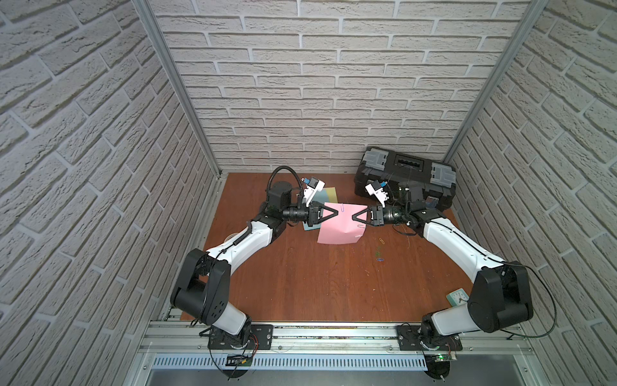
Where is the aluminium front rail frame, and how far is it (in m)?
(373, 338), 0.768 m
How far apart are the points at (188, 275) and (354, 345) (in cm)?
56.9
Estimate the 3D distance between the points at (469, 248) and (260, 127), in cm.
92.3
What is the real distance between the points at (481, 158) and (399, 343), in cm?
78.1
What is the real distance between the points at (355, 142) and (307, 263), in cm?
61.2
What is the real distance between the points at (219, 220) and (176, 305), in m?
0.618
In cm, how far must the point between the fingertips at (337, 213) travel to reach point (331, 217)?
2.5
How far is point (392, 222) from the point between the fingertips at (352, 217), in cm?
12.9
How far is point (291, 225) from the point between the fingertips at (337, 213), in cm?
15.3
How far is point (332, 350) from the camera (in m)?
0.742
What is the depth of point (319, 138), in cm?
111.4
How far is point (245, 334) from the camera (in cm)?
66.3
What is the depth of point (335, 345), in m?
0.743
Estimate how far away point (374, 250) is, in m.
0.958
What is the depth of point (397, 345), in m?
0.745
